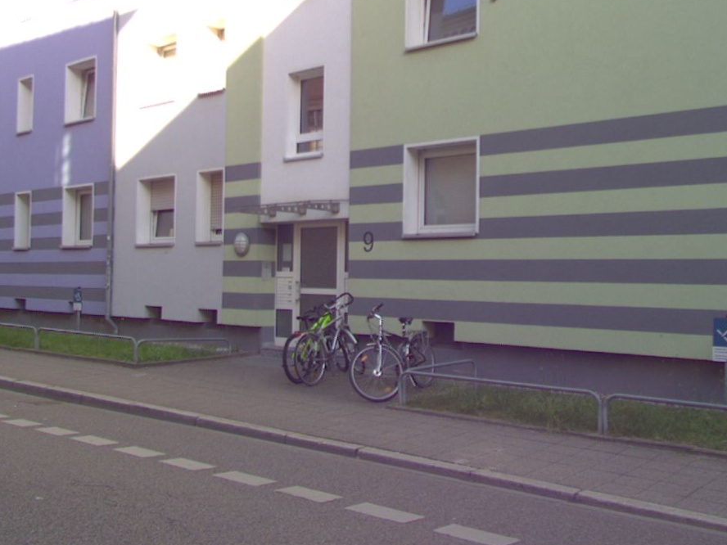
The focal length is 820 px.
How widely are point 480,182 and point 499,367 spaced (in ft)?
8.07

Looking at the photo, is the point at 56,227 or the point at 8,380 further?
the point at 56,227

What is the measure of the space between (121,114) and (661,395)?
12037 mm

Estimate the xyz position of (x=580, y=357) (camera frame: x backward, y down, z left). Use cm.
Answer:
(-1043, 104, -275)

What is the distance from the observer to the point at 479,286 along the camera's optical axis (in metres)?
11.2

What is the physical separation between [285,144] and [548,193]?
502cm

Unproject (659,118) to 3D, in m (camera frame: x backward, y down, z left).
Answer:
(-9.64, -1.76, -3.47)

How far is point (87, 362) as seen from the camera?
44.2 feet

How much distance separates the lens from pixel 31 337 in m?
16.1

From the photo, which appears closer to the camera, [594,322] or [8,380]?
[594,322]

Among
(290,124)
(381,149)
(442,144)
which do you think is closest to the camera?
(442,144)

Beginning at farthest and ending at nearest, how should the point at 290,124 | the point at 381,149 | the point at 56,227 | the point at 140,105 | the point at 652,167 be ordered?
the point at 56,227 → the point at 140,105 → the point at 290,124 → the point at 381,149 → the point at 652,167

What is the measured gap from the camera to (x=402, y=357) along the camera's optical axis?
1015cm

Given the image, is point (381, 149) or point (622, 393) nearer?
point (622, 393)

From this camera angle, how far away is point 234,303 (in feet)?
47.3

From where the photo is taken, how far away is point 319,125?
15.4 m

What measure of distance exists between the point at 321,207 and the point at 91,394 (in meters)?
4.47

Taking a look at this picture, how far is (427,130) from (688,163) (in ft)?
12.3

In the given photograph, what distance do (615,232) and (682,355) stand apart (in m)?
1.60

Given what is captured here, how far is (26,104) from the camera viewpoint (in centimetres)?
1990

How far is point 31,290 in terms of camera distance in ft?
62.5

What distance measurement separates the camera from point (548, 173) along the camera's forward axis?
1058 centimetres

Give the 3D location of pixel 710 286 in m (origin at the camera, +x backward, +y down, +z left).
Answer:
(-9.28, 0.15, -3.89)
